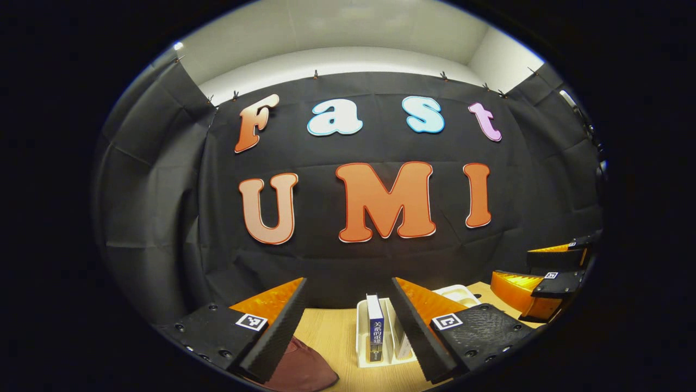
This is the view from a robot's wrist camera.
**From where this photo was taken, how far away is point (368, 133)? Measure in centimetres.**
68.5

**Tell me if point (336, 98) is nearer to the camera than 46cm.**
no

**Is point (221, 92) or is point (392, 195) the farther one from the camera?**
point (221, 92)

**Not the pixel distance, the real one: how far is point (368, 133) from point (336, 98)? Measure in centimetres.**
27.1

